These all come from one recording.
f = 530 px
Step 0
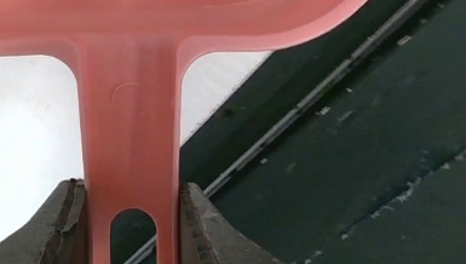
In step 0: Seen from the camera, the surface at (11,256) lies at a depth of 8.5 centimeters.
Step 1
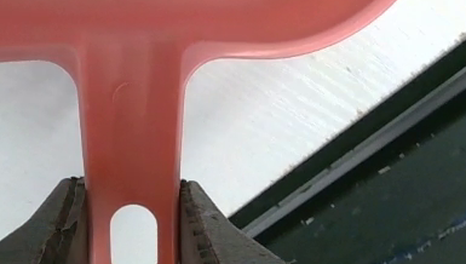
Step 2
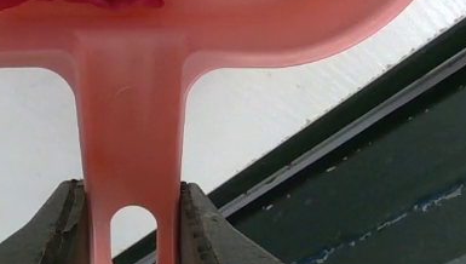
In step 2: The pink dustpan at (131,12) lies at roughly 12.6 centimeters from the camera.
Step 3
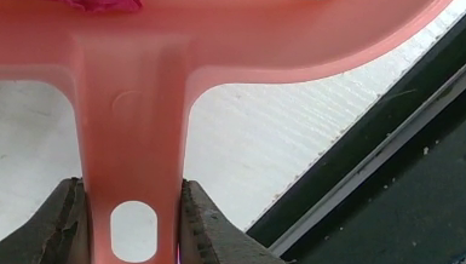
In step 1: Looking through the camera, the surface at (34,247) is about 8.9 centimeters away.
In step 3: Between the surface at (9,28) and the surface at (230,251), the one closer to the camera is the surface at (230,251).
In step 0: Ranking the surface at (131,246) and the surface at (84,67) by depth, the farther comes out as the surface at (131,246).
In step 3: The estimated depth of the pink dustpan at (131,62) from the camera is 11.8 centimeters.
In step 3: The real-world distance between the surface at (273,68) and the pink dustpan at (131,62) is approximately 3.2 centimeters.
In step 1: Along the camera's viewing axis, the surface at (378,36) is 19.6 centimeters out.
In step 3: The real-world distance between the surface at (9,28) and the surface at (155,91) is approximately 3.7 centimeters.
